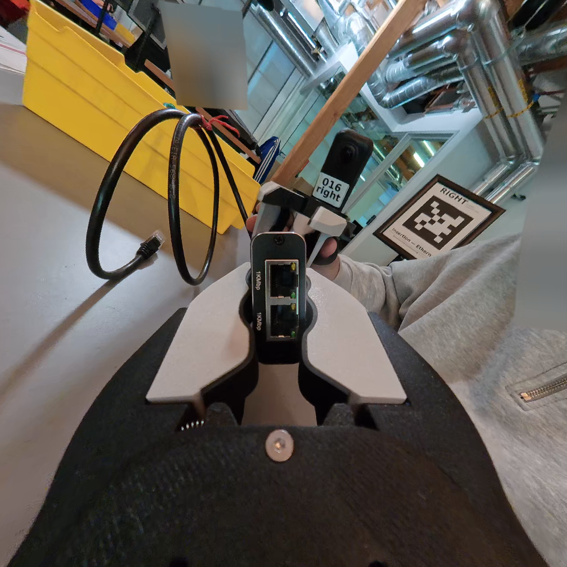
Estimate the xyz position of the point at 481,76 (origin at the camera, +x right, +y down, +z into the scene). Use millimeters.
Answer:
(1701, -1775, 2044)

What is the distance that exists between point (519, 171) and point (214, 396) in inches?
138.54

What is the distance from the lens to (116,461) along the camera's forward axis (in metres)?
0.051

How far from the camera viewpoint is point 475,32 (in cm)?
175.1

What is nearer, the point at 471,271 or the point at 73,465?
the point at 73,465

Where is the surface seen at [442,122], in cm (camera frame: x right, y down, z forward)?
(198.9, -201.1, 297.6)

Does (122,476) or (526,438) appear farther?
(526,438)

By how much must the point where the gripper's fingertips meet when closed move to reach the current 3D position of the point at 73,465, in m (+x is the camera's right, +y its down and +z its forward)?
(-0.043, 0.048, -0.094)

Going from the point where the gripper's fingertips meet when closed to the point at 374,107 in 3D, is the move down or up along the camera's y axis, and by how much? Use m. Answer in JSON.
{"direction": "up", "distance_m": 2.696}

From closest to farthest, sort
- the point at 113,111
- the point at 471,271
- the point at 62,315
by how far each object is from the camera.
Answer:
the point at 62,315
the point at 113,111
the point at 471,271

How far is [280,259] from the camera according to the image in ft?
0.313

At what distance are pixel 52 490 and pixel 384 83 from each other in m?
4.525

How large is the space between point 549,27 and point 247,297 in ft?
10.295

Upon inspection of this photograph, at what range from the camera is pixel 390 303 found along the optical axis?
0.418 metres

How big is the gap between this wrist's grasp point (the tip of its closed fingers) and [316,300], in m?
0.051

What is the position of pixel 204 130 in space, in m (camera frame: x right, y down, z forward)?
(-0.069, -0.134, 0.209)

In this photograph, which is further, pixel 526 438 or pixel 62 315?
pixel 526 438

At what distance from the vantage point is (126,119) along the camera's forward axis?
287 millimetres

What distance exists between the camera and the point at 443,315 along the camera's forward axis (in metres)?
0.332

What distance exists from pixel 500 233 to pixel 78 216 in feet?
10.811

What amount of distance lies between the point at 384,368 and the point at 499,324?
32.1 centimetres

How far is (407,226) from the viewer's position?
0.836 metres

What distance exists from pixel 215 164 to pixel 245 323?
0.684ft

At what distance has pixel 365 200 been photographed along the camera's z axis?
4272 mm

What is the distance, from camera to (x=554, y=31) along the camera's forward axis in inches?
66.24

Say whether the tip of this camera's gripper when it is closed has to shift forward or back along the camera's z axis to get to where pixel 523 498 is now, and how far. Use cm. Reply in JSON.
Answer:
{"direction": "forward", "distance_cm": 4.3}

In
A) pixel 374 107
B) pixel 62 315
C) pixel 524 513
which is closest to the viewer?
pixel 62 315
